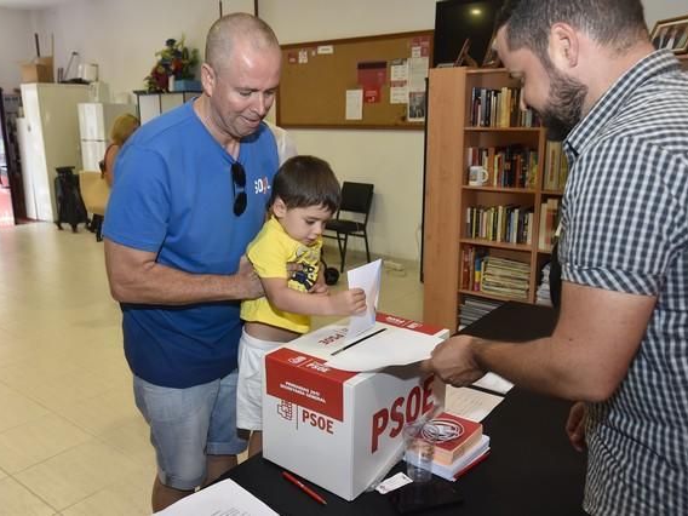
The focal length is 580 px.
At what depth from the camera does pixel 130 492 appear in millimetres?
2438

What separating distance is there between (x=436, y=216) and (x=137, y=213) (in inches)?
115

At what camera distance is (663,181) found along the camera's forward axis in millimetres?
701

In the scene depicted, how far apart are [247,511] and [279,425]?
18cm

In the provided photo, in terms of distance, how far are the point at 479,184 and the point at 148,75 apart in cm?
587

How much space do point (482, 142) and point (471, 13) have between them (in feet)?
4.67

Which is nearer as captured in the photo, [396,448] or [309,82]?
[396,448]

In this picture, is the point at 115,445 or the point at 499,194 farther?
the point at 499,194

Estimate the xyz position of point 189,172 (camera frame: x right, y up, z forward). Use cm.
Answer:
(-38, 21, 142)

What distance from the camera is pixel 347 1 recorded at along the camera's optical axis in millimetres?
5868

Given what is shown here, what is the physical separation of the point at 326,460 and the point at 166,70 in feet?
23.1

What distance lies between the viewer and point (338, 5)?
234 inches

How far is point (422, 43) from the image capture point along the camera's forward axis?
540 centimetres

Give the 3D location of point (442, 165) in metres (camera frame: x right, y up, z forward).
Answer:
(0.67, 0.63, 3.89)

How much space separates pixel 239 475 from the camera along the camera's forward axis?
1190 millimetres

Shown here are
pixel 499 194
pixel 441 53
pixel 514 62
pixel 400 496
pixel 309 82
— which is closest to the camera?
pixel 514 62

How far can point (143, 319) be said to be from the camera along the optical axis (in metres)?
1.54

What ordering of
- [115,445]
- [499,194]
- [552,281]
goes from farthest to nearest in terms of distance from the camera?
[499,194], [115,445], [552,281]

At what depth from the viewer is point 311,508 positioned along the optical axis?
1084 mm

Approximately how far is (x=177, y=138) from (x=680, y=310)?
3.72ft

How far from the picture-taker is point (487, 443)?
1.26 m

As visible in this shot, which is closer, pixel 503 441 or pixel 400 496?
pixel 400 496

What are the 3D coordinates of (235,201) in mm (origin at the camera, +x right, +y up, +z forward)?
(-286, 149, 1531)
